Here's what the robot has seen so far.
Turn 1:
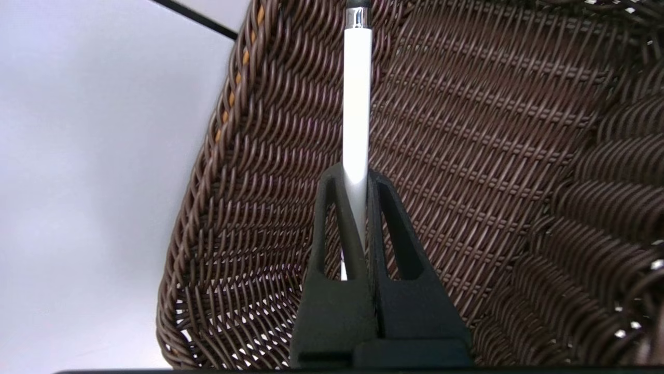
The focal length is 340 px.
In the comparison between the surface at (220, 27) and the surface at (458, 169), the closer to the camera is the surface at (220, 27).
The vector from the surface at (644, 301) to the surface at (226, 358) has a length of 196 mm.
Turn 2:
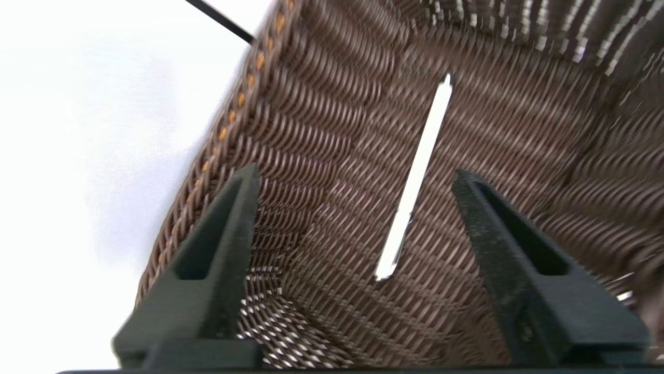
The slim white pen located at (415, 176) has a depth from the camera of 219 mm.
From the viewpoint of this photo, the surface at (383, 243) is 233 mm away.
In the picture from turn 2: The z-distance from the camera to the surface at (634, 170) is 144 mm.
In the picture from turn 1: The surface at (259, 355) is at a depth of 205 mm.
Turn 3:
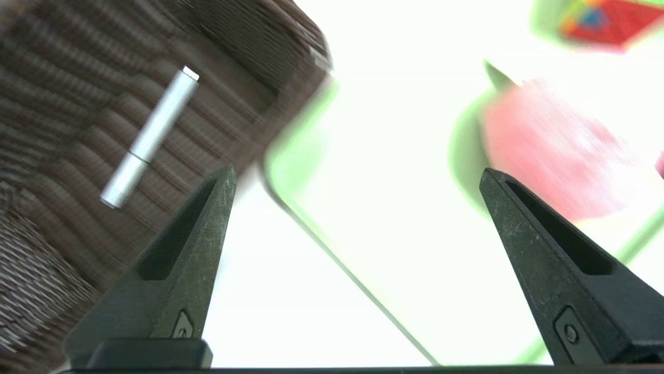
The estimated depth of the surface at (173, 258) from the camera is 81 mm.
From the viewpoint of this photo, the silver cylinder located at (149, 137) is 298 mm away.
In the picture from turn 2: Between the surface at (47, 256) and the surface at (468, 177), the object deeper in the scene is the surface at (47, 256).
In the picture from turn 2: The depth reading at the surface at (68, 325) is 188 mm.
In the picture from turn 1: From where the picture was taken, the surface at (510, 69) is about 192 mm away.
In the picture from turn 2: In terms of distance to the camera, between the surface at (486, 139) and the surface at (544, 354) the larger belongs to the surface at (486, 139).
